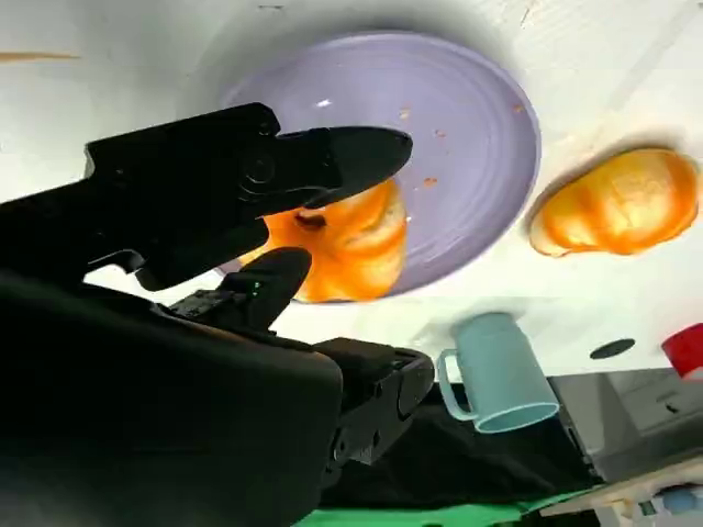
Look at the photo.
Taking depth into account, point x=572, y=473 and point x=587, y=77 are 96 cm apart.
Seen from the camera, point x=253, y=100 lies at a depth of 18 cm.
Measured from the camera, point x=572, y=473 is 93 cm away.
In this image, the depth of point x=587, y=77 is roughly 22 cm.
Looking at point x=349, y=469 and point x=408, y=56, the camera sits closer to point x=408, y=56.
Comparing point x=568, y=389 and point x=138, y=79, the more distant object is point x=568, y=389.
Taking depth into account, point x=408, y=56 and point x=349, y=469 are 73 cm apart.
